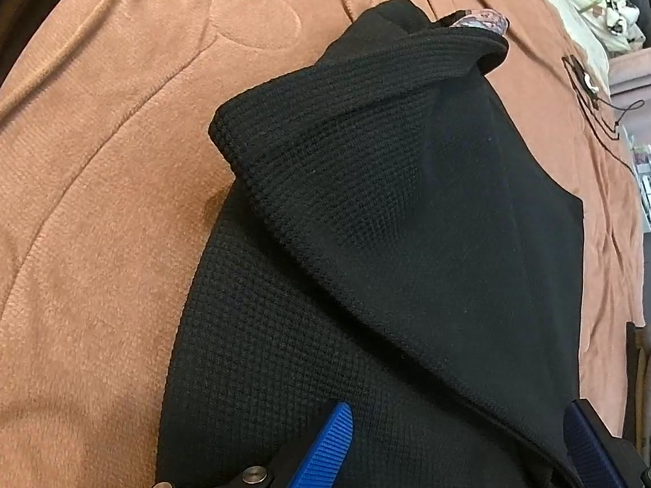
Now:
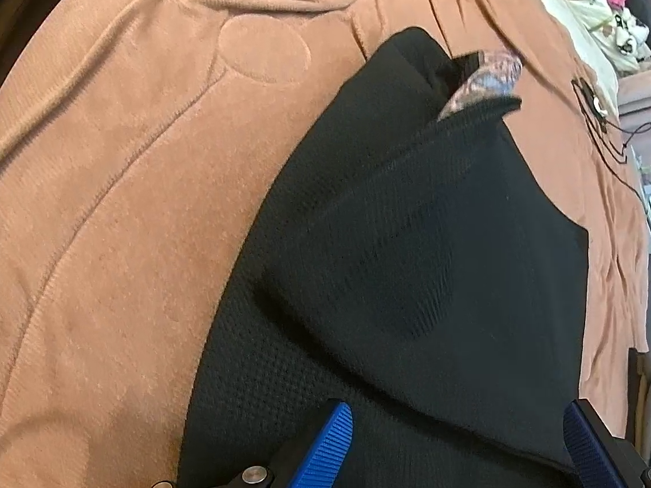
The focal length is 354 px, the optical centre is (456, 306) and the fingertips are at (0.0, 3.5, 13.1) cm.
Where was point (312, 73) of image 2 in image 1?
[302, 40]
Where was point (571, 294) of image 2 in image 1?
[567, 267]
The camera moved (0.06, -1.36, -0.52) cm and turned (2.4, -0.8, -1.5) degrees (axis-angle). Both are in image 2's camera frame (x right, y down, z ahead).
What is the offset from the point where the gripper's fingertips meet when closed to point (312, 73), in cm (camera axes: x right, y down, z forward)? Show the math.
Match in image 1: (302, 40)
Lens distortion: too large to triangulate
Estimated depth ≈ 14.7 cm
Right of the camera ≈ -7.7 cm
Down from the camera ≈ -12.5 cm
From the fingertips = (right, down, depth) - fingertips = (-7.7, -12.5, 14.7) - (0.0, 3.5, 13.1) = (-7.7, -16.0, 1.6) cm
If I closed now, would that point be between the fingertips? no
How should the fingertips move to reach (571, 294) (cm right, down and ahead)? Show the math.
Match in image 1: (567, 267)
Lens distortion: too large to triangulate
Estimated depth ≈ 32.9 cm
Right of the camera ≈ 11.1 cm
Down from the camera ≈ -1.1 cm
From the fingertips = (right, down, depth) - fingertips = (11.1, -1.1, 32.9) - (0.0, 3.5, 13.1) = (11.1, -4.6, 19.8) cm
If I closed now, would that point be between the fingertips? no
